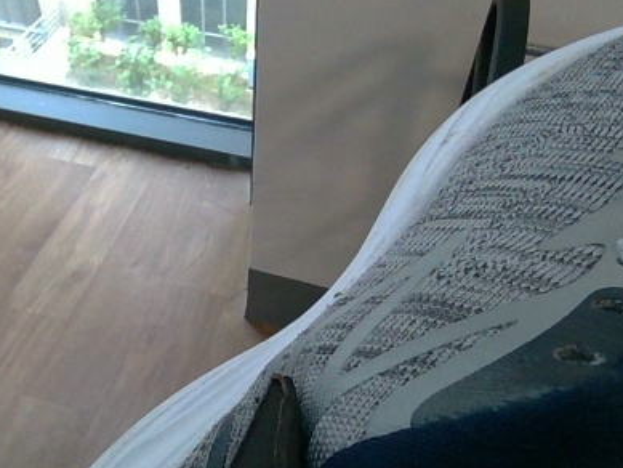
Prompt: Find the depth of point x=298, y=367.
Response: 10.4 cm

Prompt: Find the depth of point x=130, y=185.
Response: 120.9 cm

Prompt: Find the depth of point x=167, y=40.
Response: 132.0 cm

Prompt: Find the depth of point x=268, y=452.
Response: 7.6 cm

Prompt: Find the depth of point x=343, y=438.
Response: 7.1 cm

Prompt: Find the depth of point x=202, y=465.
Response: 10.0 cm

